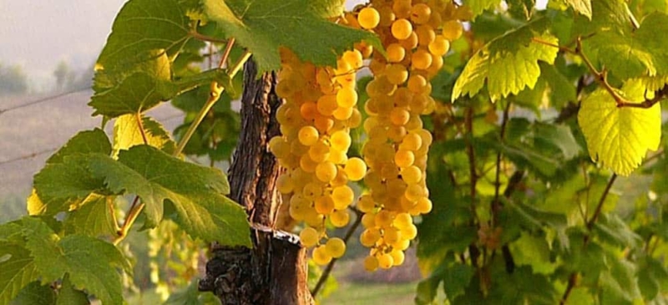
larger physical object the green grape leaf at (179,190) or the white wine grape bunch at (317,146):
the white wine grape bunch
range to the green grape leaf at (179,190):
1.16 m
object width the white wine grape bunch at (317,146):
0.07 m
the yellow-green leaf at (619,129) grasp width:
0.09 m
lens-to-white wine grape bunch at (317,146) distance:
1.23 m
